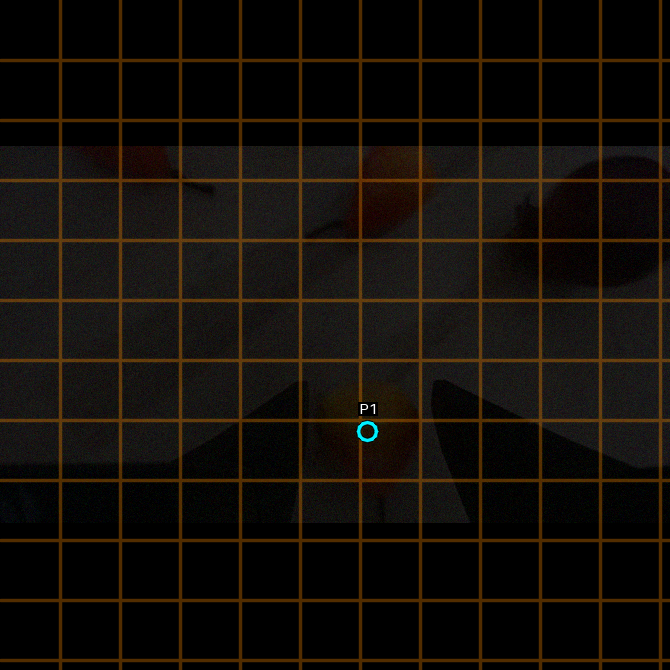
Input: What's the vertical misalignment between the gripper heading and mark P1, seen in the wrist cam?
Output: Down by 2 mm.
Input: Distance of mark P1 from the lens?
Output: 94 mm.
